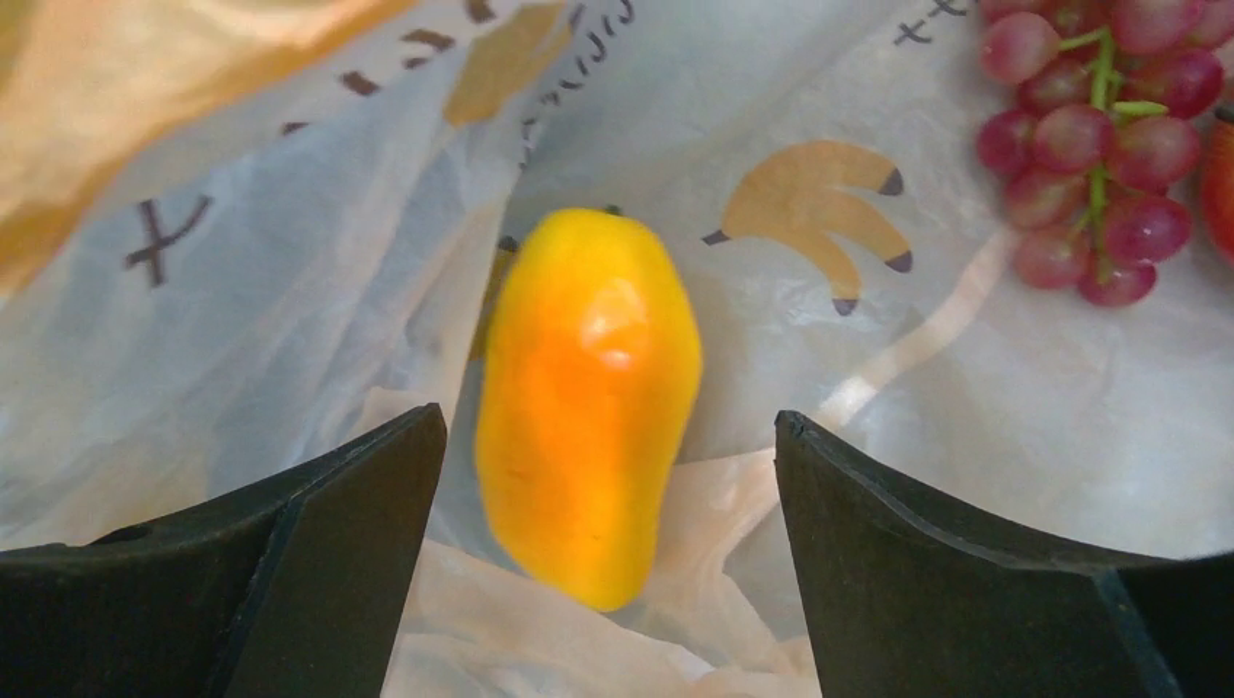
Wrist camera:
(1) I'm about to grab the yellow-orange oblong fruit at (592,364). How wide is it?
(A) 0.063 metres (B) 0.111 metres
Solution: A
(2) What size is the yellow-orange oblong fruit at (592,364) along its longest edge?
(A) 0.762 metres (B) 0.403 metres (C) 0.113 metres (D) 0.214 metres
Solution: C
